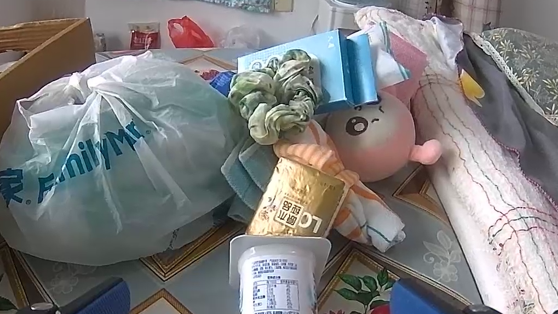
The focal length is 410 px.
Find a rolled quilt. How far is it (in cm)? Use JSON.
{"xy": [489, 181], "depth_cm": 31.2}
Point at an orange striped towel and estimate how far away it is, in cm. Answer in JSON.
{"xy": [357, 203], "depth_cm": 29.9}
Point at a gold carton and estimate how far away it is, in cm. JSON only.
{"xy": [297, 209], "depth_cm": 28.2}
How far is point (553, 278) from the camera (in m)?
0.23
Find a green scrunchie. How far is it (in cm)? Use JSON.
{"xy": [275, 99], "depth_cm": 32.9}
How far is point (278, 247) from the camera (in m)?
0.24
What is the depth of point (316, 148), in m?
0.31
